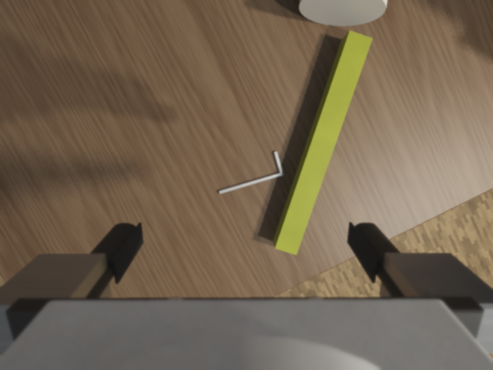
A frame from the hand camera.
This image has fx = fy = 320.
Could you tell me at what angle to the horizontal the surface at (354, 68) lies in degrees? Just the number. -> 0
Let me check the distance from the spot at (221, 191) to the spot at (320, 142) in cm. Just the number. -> 9.4
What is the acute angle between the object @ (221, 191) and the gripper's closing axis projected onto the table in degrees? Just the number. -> 16
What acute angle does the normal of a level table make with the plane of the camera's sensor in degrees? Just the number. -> 83
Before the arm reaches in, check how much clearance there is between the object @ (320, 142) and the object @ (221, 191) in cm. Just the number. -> 1.0
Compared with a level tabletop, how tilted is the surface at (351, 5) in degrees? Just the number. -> 90
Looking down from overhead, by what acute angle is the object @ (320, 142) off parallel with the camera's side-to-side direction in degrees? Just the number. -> 72
